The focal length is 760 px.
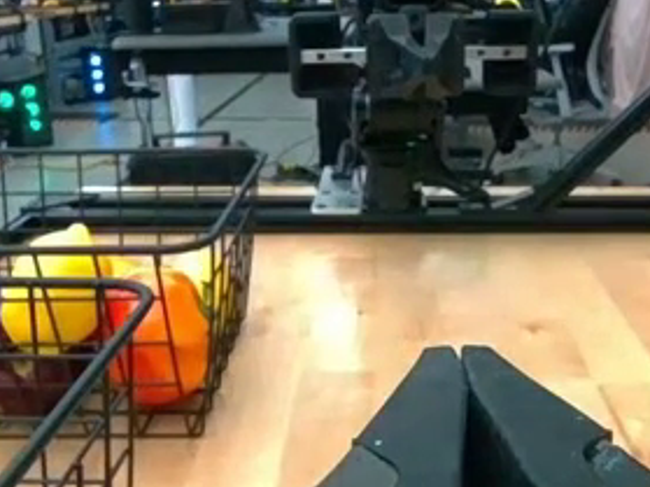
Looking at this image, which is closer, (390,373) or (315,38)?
(390,373)

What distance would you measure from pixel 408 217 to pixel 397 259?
0.082m

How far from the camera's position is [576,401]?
458 mm

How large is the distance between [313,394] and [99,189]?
517mm

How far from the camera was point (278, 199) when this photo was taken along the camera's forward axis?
847 mm

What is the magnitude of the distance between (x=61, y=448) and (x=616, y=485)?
40.3 cm

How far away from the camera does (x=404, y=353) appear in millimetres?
537

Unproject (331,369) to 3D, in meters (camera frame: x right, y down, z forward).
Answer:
(0.006, 0.086, 0.513)

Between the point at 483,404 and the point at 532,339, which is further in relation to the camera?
the point at 532,339

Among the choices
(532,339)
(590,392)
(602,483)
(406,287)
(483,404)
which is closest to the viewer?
(602,483)

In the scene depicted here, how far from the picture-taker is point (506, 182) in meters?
0.849

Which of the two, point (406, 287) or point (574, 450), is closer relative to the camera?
point (574, 450)

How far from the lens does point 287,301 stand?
24.76 inches

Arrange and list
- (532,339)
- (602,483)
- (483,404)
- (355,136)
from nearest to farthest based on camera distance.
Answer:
(602,483), (483,404), (532,339), (355,136)

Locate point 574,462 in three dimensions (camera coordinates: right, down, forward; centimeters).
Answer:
(2.4, 2.1, 6.9)

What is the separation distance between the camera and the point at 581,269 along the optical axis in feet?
2.233

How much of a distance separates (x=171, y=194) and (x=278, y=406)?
499mm

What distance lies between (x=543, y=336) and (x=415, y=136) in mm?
275

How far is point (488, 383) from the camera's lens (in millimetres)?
91

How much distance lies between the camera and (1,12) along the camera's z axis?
4315 mm

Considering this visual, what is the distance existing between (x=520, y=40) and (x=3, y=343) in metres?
0.426

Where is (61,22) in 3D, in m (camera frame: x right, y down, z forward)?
(-1.547, -1.312, 4.651)

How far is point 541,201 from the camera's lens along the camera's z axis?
815 mm
